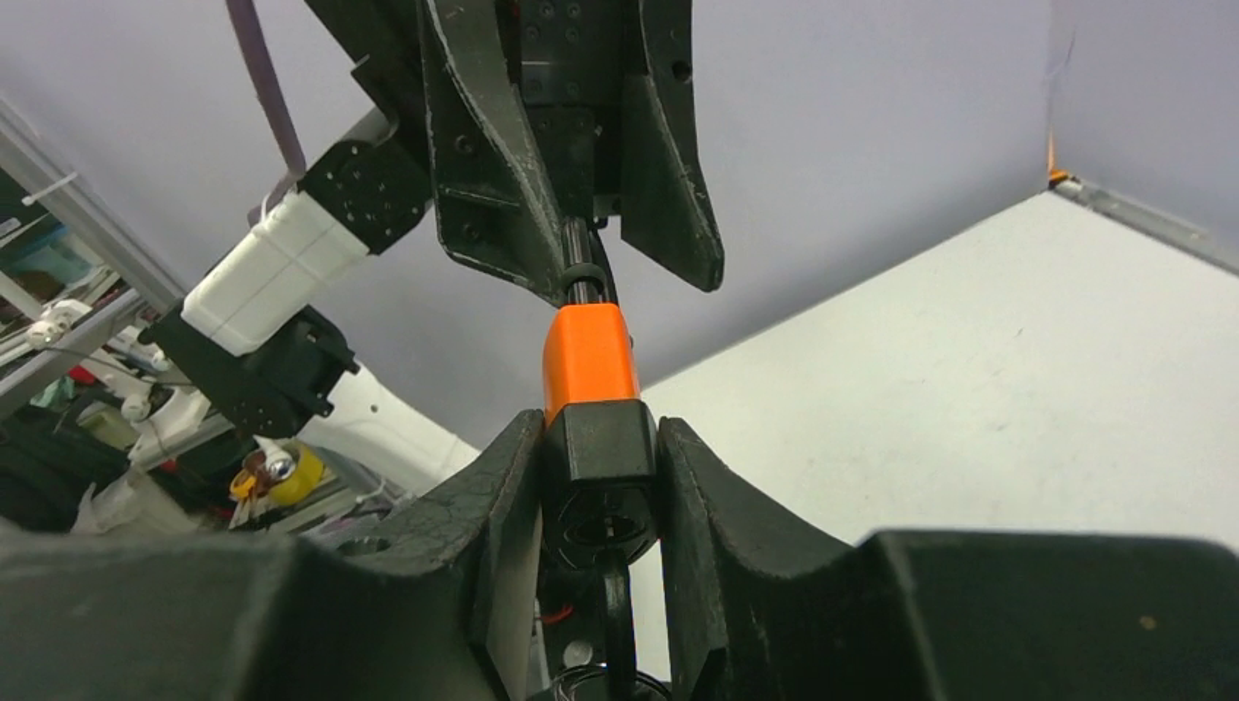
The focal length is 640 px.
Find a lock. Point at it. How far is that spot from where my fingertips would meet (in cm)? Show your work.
Where the fingertips would meet: at (602, 427), depth: about 14.9 cm
Lock: at (589, 358), depth: about 12.2 cm
Forward = object depth - fingertip depth = 12.2 - 14.9 = -2.7 cm
Right of the fingertips: about -0.2 cm
Down from the fingertips: about -1.7 cm
Total distance = sqrt(forward^2 + right^2 + down^2) = sqrt((-2.7)^2 + (-0.2)^2 + (-1.7)^2) = 3.2 cm
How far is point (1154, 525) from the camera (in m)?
0.497
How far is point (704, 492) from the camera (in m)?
0.095
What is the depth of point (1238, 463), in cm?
50.5
